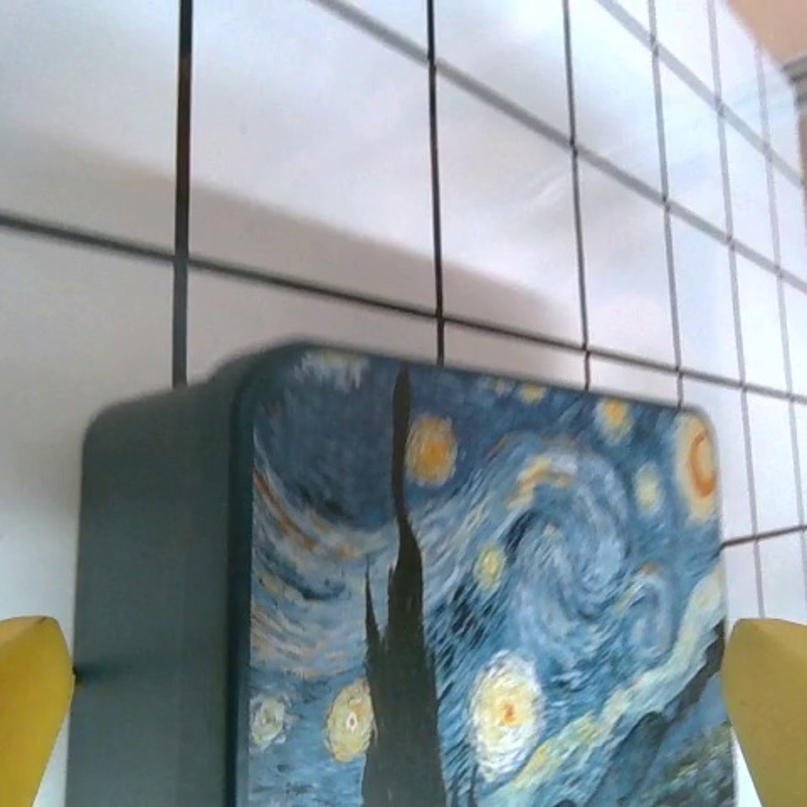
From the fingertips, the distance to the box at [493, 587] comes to 1.6 inches.
